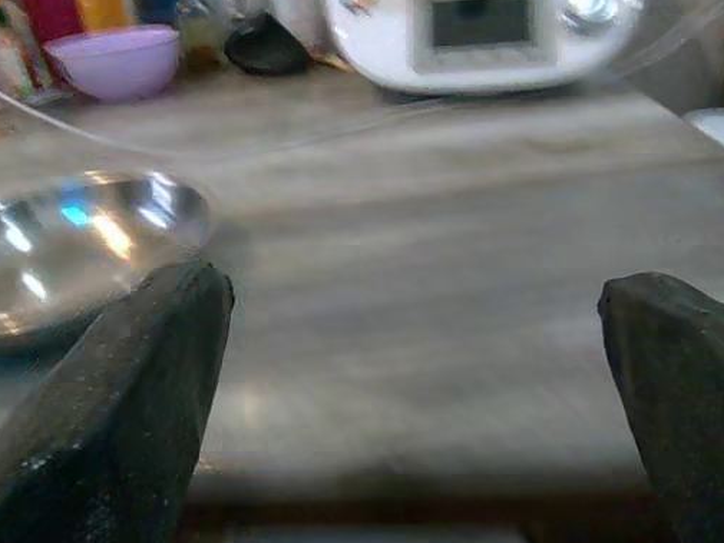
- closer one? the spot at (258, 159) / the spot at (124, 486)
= spot at (124, 486)
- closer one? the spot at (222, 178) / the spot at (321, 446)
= spot at (321, 446)
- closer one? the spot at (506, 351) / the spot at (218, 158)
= spot at (506, 351)
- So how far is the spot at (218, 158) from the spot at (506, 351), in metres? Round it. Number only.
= 0.31
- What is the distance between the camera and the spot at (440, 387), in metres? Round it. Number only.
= 0.22
